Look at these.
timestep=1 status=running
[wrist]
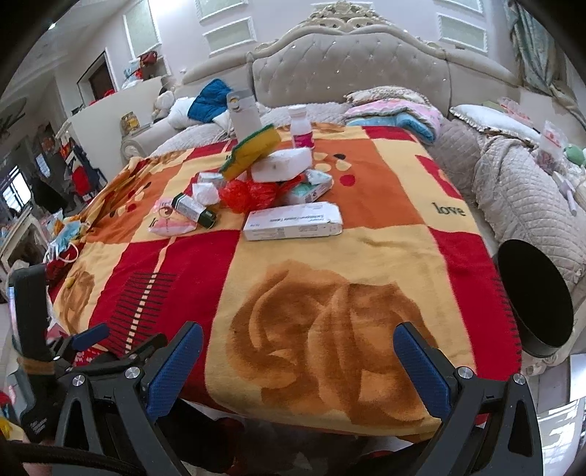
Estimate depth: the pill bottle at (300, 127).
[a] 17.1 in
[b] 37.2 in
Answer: a
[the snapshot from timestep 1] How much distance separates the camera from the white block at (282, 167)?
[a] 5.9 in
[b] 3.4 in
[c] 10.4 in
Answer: c
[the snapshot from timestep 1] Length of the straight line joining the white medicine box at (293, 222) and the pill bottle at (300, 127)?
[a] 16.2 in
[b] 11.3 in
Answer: b
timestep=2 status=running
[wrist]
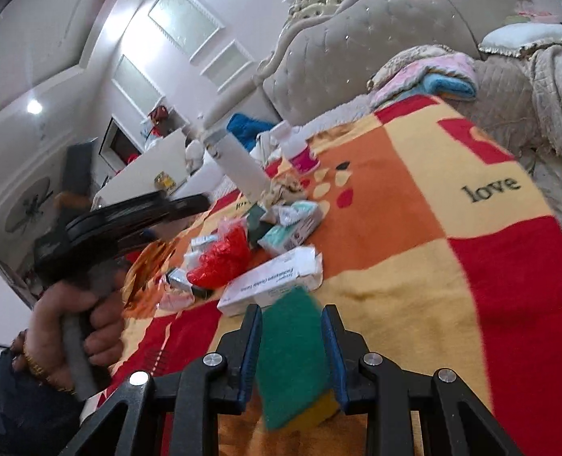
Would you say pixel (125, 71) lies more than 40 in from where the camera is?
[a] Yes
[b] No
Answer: a
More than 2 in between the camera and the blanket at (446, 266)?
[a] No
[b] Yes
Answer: b
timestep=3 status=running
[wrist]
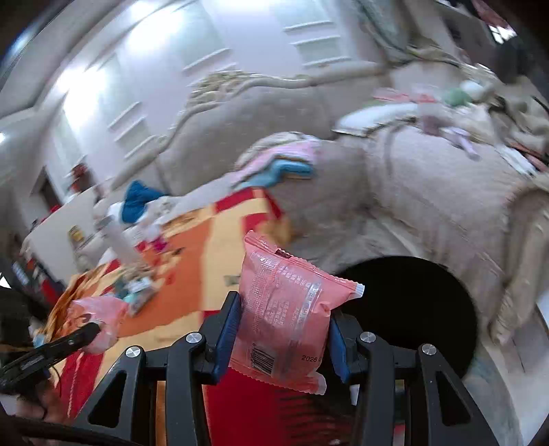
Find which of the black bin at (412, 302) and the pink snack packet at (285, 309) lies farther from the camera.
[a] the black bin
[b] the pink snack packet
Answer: a
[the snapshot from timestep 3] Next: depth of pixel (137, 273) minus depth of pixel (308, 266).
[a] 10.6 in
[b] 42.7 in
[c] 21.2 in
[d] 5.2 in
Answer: a
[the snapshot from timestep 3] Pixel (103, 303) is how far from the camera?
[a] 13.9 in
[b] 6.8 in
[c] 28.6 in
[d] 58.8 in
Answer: b
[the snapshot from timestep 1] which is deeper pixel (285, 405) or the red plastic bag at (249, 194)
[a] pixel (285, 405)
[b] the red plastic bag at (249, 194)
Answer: b
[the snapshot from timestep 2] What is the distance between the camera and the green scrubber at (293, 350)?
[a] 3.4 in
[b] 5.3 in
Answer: b
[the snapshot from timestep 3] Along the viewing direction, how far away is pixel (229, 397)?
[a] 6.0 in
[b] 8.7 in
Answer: a
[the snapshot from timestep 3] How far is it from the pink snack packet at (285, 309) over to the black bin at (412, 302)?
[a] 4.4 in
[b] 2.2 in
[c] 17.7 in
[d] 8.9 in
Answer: d
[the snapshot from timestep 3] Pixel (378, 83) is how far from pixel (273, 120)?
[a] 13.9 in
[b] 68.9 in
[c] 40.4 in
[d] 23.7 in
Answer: c
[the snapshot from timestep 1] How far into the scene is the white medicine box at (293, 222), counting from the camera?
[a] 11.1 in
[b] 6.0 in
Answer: a
